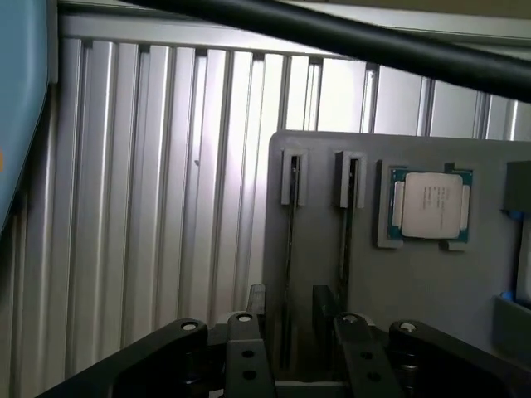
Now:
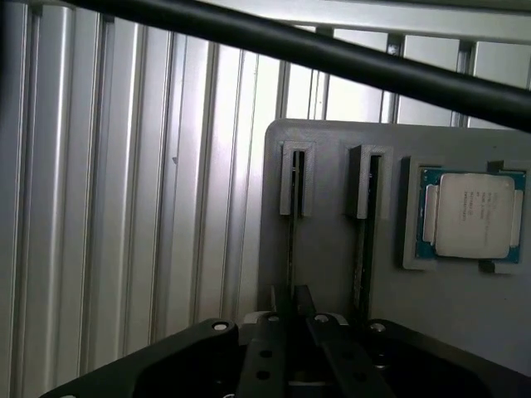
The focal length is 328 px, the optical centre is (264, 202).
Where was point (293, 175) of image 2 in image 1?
[292, 174]
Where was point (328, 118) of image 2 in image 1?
[319, 129]
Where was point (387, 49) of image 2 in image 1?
[366, 75]
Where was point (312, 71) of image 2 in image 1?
[306, 92]
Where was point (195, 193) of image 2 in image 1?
[213, 189]
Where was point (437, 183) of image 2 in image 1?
[403, 180]
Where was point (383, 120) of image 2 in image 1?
[363, 130]
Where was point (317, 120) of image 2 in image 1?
[310, 131]
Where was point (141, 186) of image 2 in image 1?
[170, 183]
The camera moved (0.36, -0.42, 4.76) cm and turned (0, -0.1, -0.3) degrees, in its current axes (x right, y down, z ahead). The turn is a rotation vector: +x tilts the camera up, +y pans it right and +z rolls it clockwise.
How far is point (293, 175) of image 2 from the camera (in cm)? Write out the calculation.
Same point in image 1: (292, 174)
Lens distortion: small
With the camera's turn undone = (292, 174) rotated by (0, 0.1, 0.3) degrees = (293, 174)
Shift in y = 174 - 175 = -1 px, too small to triangulate
Estimated depth: about 15.5 cm
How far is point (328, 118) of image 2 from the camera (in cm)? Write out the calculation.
Same point in image 1: (319, 129)
Lens distortion: small
With the camera's turn undone = (319, 129) rotated by (0, 0.1, 0.3) degrees = (320, 129)
Shift in y = 129 - 118 = 11 px
Pixels from centre = 129 - 202 = -73 px
Depth = (focal length * move down - pixels from centre * move ahead) / shift = (328 * (-0.42) - (-73) * 4.76) / 11 = (-137.76 - (-347.48)) / 11 = 209.72 / 11 = 19.1 cm
